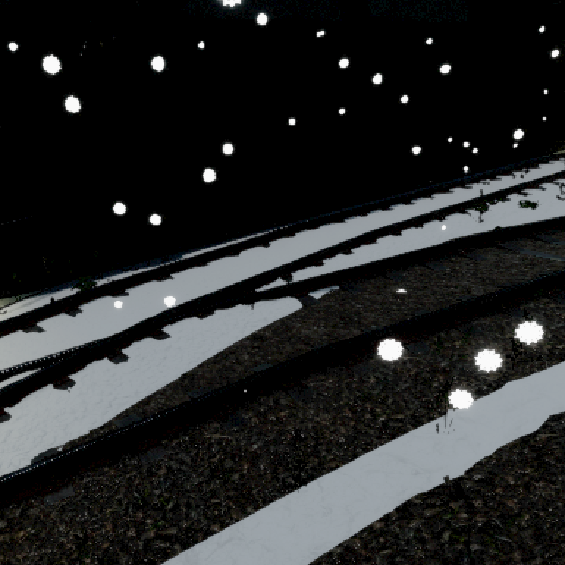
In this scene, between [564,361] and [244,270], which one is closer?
[564,361]

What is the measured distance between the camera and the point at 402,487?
3284 mm

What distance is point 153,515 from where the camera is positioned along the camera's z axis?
3.05 metres

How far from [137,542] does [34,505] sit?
864 millimetres

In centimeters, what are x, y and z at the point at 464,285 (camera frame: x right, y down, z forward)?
(249, 7, 683)

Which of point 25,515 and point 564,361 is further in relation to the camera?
point 564,361

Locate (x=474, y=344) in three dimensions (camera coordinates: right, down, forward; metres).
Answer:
(1.99, 0.67, 5.11)

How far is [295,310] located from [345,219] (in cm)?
621

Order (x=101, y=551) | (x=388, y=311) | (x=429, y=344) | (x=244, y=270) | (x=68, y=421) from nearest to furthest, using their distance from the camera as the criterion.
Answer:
1. (x=101, y=551)
2. (x=68, y=421)
3. (x=429, y=344)
4. (x=388, y=311)
5. (x=244, y=270)

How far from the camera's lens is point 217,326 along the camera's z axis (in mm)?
5891

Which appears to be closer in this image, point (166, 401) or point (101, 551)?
point (101, 551)

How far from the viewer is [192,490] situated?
326 centimetres

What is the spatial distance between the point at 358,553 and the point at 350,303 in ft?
13.3

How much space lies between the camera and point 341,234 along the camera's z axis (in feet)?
34.5

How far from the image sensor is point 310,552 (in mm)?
2796

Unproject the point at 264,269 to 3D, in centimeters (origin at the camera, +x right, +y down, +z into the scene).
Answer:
(-33, -20, 812)

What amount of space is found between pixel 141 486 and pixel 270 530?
102cm

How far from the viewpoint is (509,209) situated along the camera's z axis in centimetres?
1179

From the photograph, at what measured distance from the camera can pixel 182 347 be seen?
5377mm

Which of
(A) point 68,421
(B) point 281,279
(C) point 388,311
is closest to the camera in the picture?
(A) point 68,421

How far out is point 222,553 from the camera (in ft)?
9.23

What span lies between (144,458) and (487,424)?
9.11ft

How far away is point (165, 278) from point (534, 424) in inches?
237
